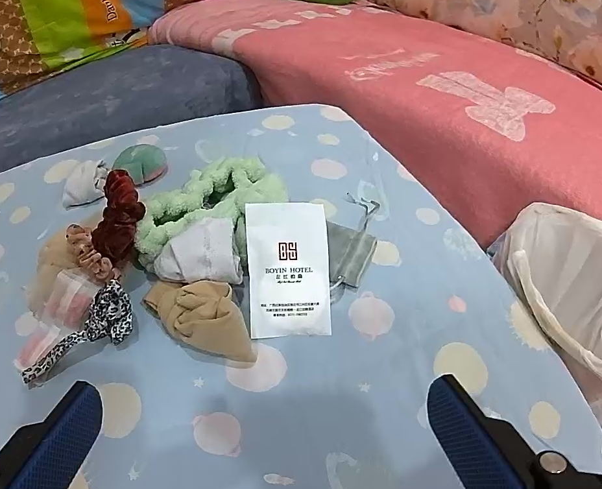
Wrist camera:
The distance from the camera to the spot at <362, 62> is 70 centimeters.
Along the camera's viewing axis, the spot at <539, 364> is 31 centimeters out.
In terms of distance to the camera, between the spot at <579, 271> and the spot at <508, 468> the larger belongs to the spot at <579, 271>.
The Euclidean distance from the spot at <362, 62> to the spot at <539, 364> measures 60 centimeters.
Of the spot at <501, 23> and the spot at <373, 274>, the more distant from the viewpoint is the spot at <501, 23>.
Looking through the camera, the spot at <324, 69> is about 69 centimeters away.
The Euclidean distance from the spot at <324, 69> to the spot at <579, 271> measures 55 centimeters.
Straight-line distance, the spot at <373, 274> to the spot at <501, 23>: 103 centimeters.
